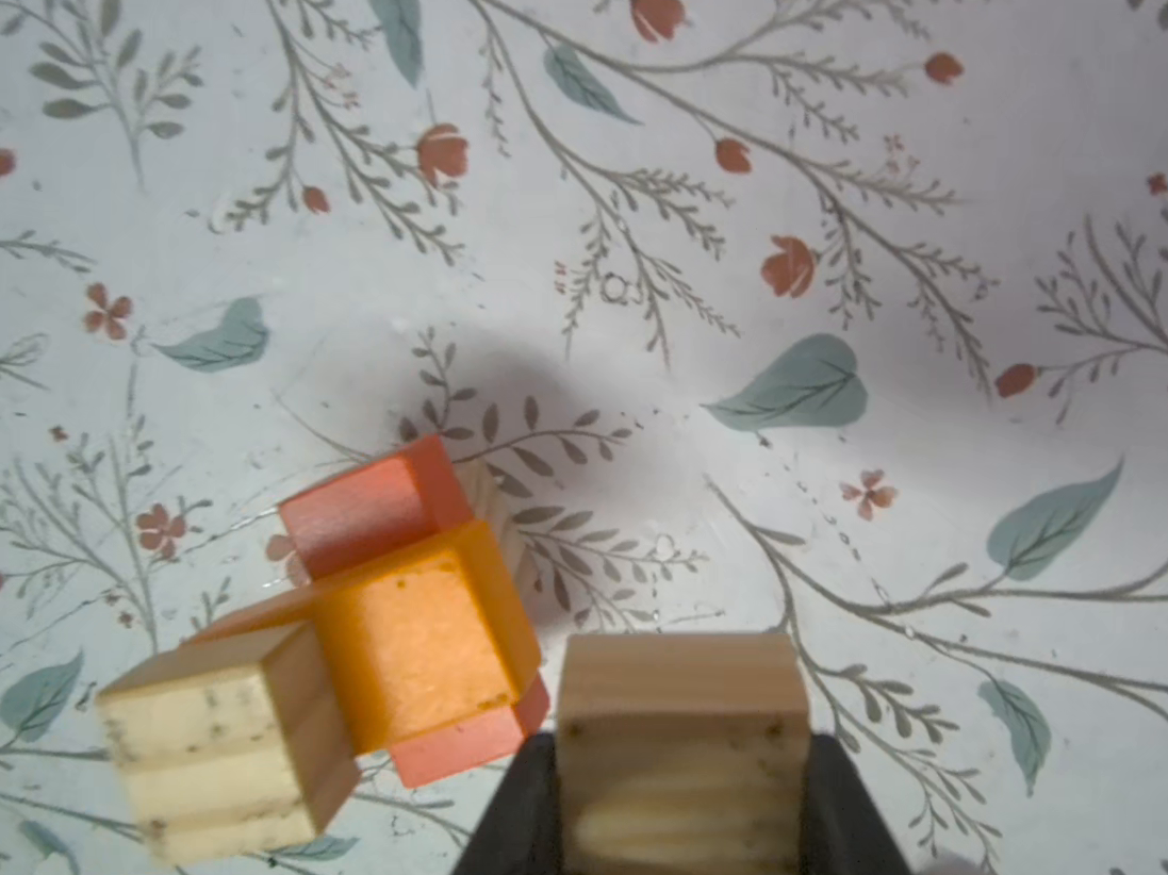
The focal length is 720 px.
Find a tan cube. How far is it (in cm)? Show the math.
Location: (686, 712)
Endpoints: (558, 769), (803, 769)
Apparent size = 803 − 558 = 245 px
Real size ≈ 2.9 cm
Depth = focal length × real size ÷ apparent size = 720 × 2.9 ÷ 245 = 8.5 cm
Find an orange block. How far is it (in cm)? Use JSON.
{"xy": [366, 512], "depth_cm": 13.5}
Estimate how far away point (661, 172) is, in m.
0.151
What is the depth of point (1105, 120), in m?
0.142
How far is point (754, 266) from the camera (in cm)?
15.2
